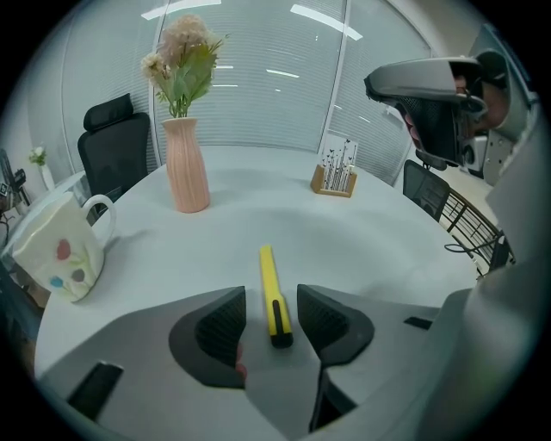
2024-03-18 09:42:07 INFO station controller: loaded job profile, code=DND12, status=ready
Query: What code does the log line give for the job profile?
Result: DND12
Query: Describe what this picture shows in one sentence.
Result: A wide-angle view over a gripper's jaws shows a white table with a slim yellow and black tool, a decorated mug, a pink vase of flowers and a small decorative stand, with office chairs and window blinds behind.
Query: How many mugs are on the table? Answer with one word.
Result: One
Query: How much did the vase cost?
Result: Can't tell from the photo.
Query: Which is at less depth: pixel column 331, row 154 or the utility knife at column 270, row 288? Answer in a sentence.
Result: The utility knife at column 270, row 288 is closest.
Query: What's the camera's distance to pixel column 333, row 199? Round it. Tell me briefly.
Result: Estimated at 11 inches.
